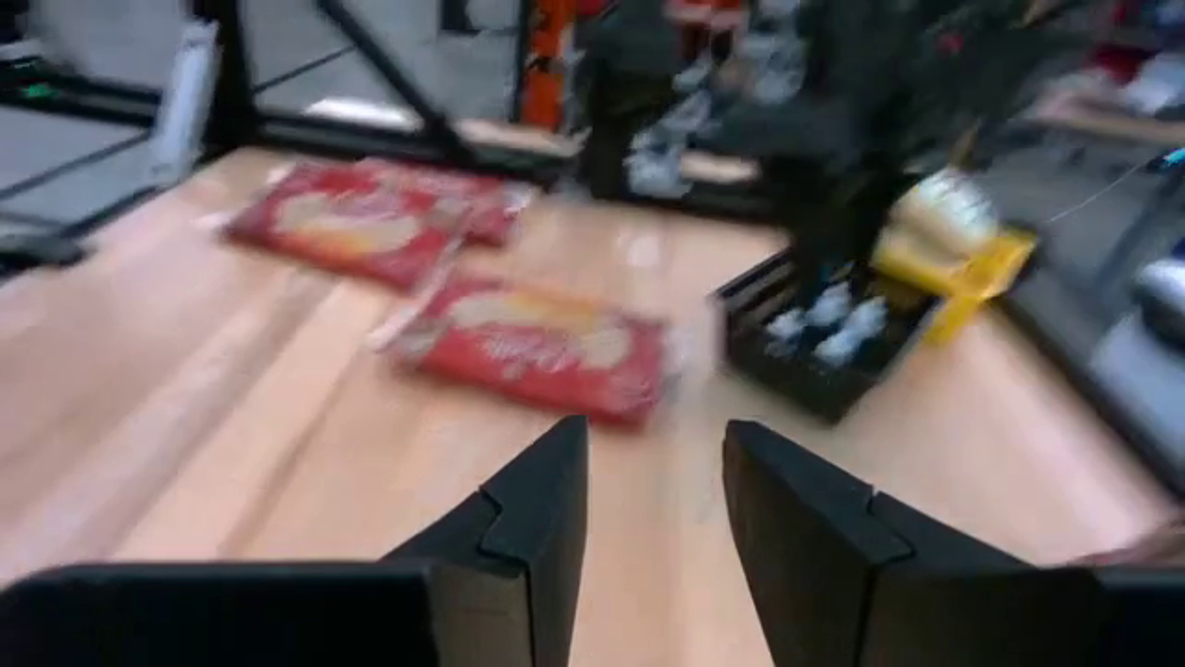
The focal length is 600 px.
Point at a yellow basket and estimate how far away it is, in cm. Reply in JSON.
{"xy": [976, 280], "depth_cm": 45.6}
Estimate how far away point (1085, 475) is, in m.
0.36
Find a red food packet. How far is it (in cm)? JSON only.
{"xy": [558, 351], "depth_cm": 36.3}
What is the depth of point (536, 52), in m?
2.53
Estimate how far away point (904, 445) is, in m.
0.36
